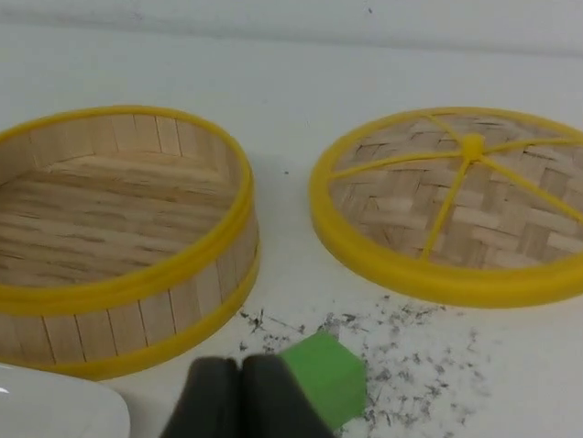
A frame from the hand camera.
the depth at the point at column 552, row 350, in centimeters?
48.8 cm
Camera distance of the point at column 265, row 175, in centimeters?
65.5 cm
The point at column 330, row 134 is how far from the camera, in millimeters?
704 mm
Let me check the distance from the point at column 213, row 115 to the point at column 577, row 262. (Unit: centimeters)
34.8 cm
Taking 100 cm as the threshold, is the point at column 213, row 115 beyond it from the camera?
no
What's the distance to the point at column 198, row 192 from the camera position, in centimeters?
58.1 cm
